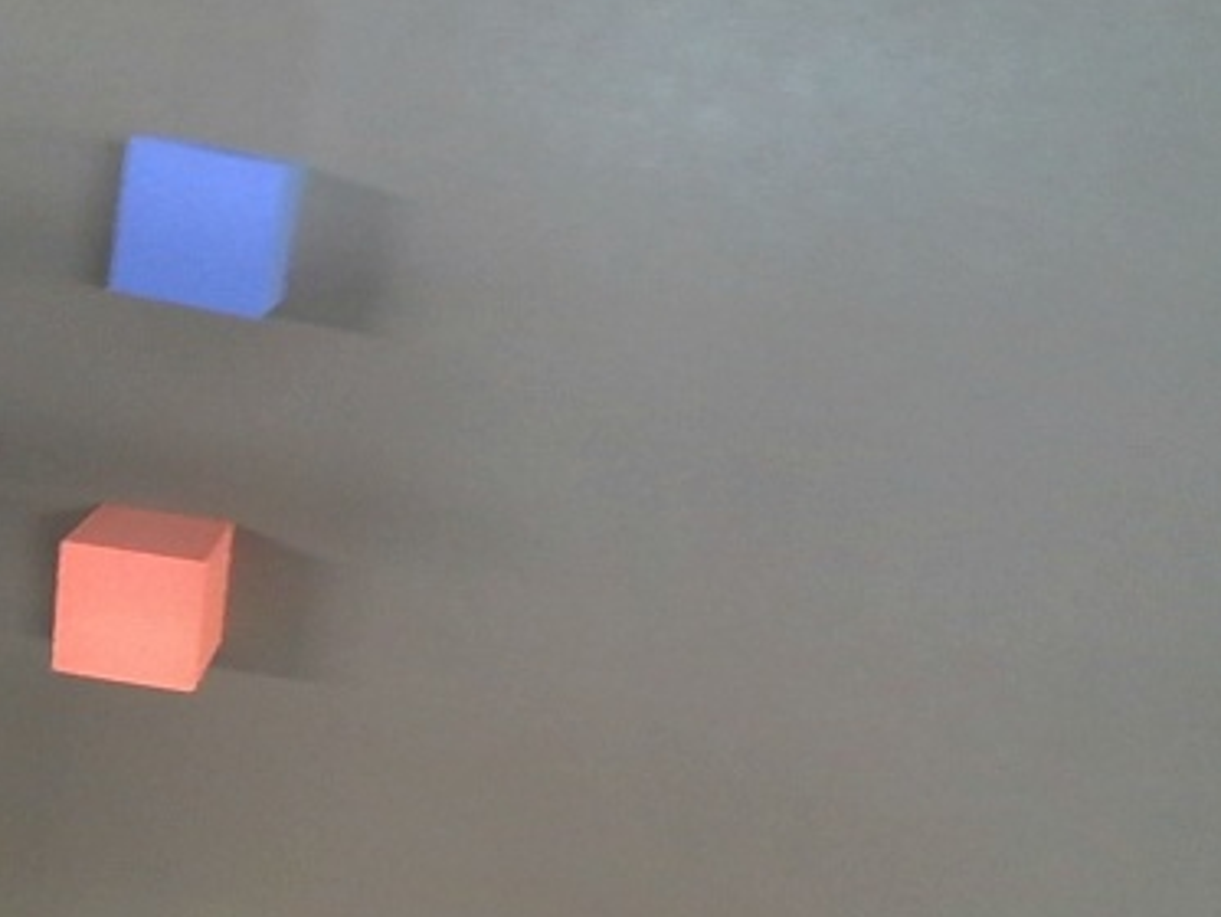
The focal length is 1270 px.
Width of the blue block near (x=207, y=214) please.
0.067 m
What's the spatial distance between the orange block near (x=142, y=574) and the blue block near (x=207, y=214)?
0.152 m
